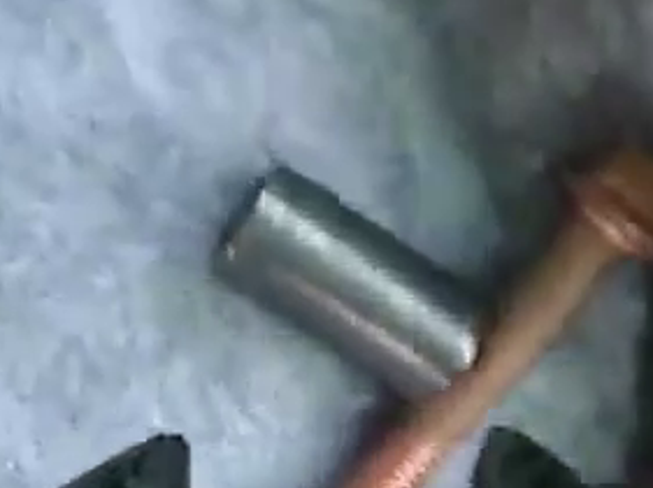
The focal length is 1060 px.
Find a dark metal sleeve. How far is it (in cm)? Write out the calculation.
Pixel: (305, 254)
Endpoints: (239, 211), (472, 360)
Size in the image = sqrt((472 - 239)^2 + (360 - 211)^2) = 277 px
Physical size ≈ 4.1 cm
Distance = focal length * physical size / size in the image = 1060 * 4.1 / 277 = 15.7 cm
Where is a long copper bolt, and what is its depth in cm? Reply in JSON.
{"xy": [635, 207], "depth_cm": 15.0}
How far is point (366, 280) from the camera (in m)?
0.150
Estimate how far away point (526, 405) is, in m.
0.167
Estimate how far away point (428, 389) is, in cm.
15.6
